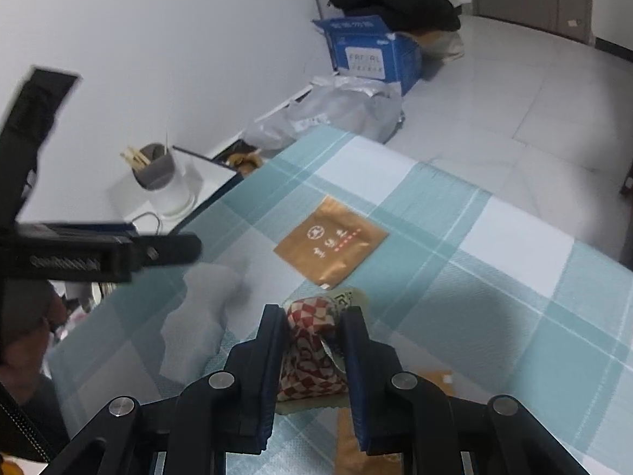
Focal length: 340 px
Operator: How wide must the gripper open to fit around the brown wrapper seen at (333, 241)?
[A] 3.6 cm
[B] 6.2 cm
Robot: [B] 6.2 cm
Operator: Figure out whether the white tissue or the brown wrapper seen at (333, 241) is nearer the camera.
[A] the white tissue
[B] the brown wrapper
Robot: [A] the white tissue
